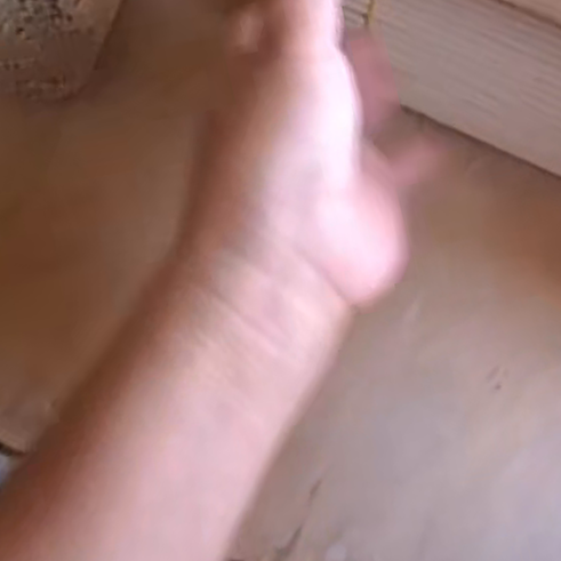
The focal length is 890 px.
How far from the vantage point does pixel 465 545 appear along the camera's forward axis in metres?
0.34

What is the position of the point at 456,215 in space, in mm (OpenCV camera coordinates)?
(83, -31, 421)

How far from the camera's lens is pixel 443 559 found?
342 millimetres

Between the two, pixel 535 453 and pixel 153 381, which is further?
pixel 535 453

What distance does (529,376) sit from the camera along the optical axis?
0.38 meters

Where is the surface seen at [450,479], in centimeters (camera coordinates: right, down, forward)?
(6.7, 7.8, 35.7)

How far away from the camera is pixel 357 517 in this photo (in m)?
0.35

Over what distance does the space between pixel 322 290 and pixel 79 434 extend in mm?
76

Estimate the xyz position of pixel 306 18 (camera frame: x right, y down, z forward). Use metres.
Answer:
(0.007, -0.073, 0.243)

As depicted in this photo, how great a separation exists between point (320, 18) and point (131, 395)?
0.381 feet

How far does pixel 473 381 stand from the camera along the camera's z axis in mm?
380

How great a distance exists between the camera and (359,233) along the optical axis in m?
0.25

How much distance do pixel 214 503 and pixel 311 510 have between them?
0.376ft

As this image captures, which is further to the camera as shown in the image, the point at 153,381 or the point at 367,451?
the point at 367,451

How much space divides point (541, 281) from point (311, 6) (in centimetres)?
21.1

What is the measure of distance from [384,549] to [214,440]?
0.13 metres

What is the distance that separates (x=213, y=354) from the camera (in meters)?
0.24

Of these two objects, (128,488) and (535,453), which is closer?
(128,488)

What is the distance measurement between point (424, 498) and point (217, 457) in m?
0.14

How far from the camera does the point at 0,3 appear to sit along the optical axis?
390mm

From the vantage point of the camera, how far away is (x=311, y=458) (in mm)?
355
